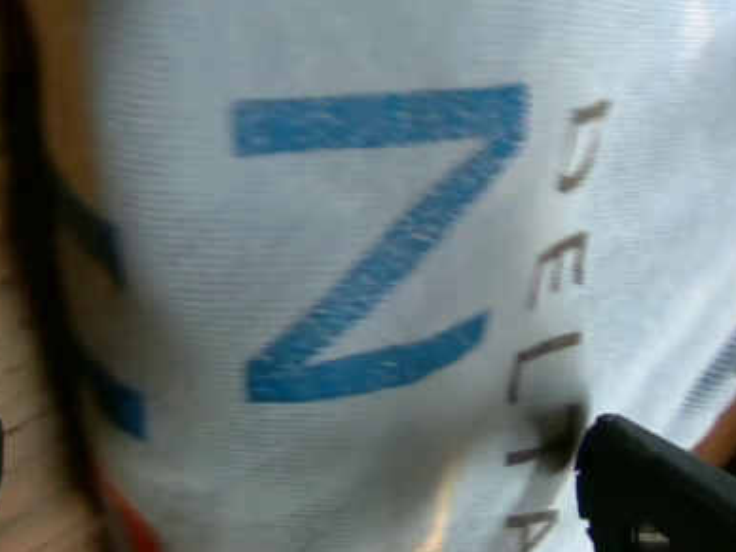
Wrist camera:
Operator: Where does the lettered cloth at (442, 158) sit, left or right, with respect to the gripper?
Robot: right
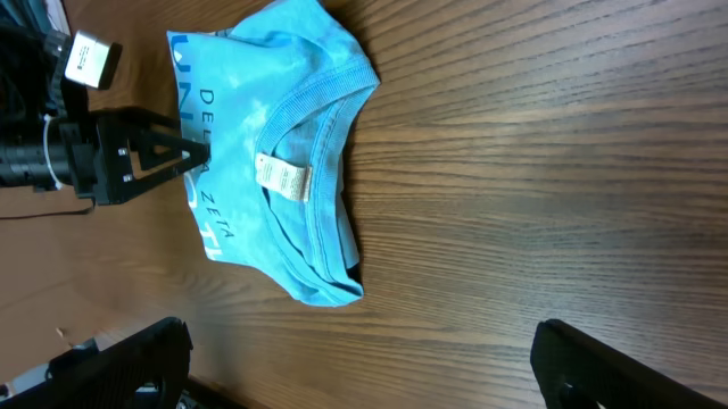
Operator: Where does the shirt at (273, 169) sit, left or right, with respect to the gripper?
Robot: left
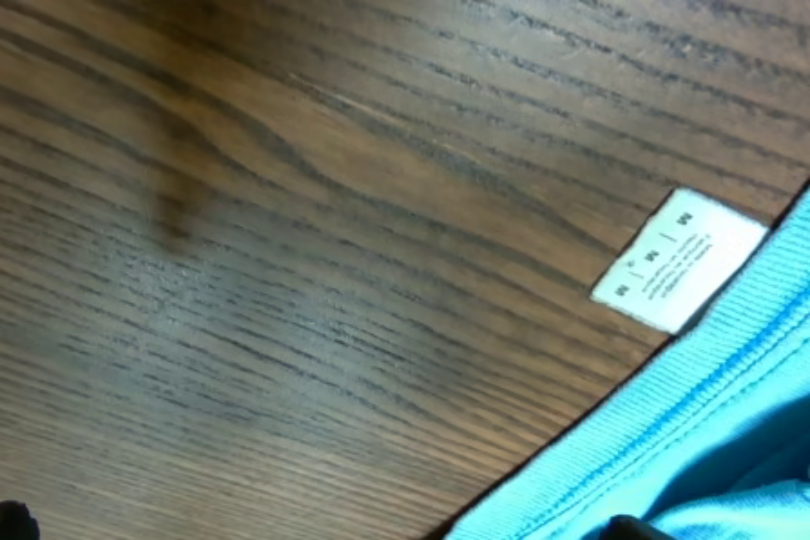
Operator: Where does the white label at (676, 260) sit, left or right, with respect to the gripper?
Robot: right
